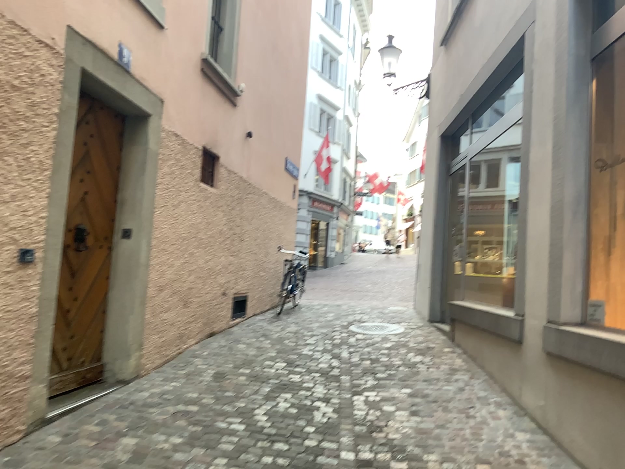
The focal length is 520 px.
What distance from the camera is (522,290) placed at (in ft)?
12.8

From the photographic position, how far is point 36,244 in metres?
2.89

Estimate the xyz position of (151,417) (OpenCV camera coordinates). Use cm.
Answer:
(-101, 118, 336)

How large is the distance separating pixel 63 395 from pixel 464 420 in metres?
2.77

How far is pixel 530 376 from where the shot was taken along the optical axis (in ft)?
11.8

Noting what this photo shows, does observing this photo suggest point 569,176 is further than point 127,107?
No

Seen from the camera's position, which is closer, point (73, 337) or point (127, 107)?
point (73, 337)

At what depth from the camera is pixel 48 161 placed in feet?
9.78

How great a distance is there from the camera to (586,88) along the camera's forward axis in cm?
342

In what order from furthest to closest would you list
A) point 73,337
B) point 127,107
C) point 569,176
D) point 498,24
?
1. point 498,24
2. point 127,107
3. point 73,337
4. point 569,176

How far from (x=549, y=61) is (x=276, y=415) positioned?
10.1 feet

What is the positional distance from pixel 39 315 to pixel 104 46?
1.82 m

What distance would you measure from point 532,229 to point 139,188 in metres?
3.03

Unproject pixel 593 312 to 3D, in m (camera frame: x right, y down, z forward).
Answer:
(1.77, 0.48, 3.22)

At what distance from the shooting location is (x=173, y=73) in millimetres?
4609

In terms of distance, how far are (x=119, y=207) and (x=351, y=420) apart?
2.39m

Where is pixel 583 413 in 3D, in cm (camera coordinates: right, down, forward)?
(152, 98, 287)

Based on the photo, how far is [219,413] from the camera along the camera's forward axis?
354 cm

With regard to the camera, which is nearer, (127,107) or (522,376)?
(522,376)

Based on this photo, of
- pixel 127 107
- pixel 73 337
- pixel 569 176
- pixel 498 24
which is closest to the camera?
pixel 569 176

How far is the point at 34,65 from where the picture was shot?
2.82 metres

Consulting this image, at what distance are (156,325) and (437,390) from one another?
242 centimetres

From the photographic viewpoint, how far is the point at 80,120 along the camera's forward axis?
144 inches
